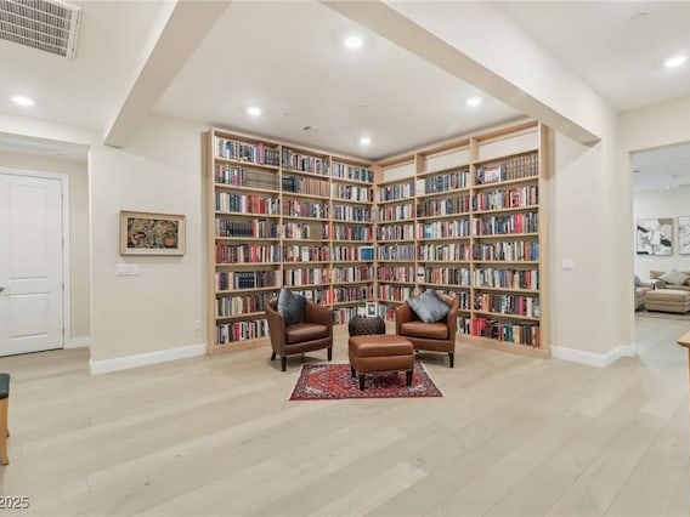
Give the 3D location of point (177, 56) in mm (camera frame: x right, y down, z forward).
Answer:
(-1102, -1335, 2410)

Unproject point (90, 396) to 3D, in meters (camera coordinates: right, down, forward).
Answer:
(-2.35, 1.28, 3.39)

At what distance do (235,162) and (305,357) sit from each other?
8.93 feet

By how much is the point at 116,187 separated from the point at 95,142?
628 mm

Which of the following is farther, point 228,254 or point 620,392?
point 228,254

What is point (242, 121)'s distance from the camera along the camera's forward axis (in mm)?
4674

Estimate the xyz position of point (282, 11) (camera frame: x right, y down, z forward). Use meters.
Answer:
(-0.43, -1.69, 2.48)

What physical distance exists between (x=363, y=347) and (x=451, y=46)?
2513 mm

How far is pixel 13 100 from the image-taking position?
145 inches

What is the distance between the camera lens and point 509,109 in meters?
4.27

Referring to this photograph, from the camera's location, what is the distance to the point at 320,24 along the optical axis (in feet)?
8.68

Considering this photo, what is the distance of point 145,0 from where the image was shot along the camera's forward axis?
2.31 meters

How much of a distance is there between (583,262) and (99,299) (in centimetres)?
548

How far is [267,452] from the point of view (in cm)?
235

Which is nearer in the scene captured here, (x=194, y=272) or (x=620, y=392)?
(x=620, y=392)

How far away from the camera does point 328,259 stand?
19.3 ft

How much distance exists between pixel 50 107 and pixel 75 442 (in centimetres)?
338

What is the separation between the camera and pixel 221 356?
4.63m

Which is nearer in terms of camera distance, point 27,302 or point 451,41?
point 451,41

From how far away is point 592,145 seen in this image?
4.03 m

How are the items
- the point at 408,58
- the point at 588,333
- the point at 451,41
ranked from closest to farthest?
the point at 451,41 < the point at 408,58 < the point at 588,333

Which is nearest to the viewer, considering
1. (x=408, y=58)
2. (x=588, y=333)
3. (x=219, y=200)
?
(x=408, y=58)

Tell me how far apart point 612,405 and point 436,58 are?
3.06 m
